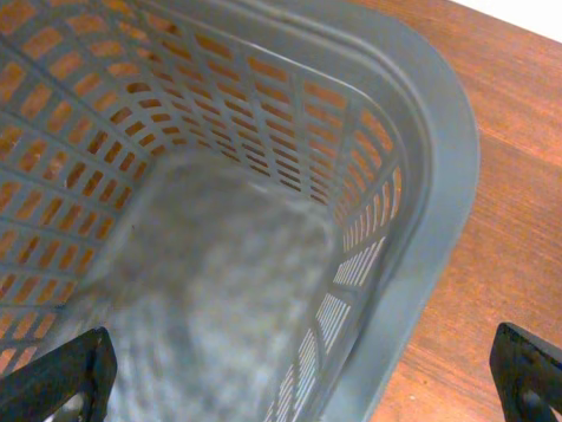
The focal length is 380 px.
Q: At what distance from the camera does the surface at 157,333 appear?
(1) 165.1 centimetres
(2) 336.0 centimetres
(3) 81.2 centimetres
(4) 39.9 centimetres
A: 4
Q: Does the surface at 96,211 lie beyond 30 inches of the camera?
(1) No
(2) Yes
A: 1
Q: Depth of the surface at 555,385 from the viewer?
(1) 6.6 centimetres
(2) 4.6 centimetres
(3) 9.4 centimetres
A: 1
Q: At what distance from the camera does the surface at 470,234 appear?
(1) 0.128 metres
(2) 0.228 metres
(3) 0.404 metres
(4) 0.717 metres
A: 3
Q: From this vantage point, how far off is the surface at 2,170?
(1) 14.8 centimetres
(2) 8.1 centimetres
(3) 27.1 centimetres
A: 3
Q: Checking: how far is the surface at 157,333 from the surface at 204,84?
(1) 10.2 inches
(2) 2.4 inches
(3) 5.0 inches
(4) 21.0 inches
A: 1
